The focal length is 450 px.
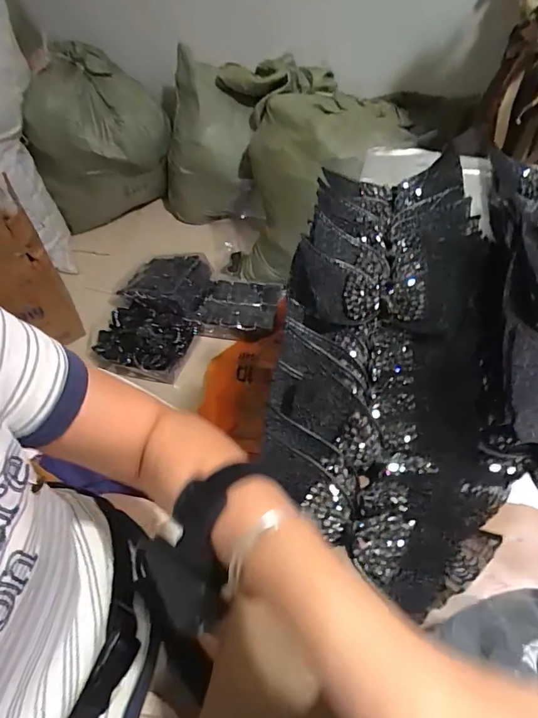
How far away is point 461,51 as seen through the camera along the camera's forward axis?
134.3cm

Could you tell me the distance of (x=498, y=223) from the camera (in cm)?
51.5

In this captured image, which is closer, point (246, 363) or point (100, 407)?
point (100, 407)

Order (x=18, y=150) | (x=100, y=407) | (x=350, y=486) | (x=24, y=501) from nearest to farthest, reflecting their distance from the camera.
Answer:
(x=24, y=501), (x=100, y=407), (x=350, y=486), (x=18, y=150)

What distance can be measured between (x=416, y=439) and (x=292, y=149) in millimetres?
1062

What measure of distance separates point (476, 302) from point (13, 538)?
1.469 feet

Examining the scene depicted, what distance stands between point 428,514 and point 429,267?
0.953 ft

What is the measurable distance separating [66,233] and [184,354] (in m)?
0.679

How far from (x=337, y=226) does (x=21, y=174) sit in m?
1.281

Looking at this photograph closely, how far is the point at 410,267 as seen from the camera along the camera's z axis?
0.539 metres

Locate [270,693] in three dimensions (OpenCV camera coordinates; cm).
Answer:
(0.1, 26.4, 35.5)

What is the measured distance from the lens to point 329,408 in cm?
43.6

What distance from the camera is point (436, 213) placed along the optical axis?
0.589 meters

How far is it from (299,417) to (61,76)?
59.54 inches

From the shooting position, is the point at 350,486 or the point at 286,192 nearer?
the point at 350,486

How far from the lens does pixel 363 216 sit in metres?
0.590

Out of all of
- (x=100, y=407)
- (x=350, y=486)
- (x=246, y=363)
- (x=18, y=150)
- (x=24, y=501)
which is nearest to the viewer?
(x=24, y=501)

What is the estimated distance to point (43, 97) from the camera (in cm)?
140.5

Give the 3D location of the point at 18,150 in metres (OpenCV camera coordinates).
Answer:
(-0.782, -0.651, 1.405)

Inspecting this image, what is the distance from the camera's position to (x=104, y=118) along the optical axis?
1.439 meters

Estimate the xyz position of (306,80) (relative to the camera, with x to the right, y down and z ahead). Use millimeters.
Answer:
(123, -902, 1455)

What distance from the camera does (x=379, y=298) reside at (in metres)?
0.512

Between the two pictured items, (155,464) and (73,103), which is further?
(73,103)
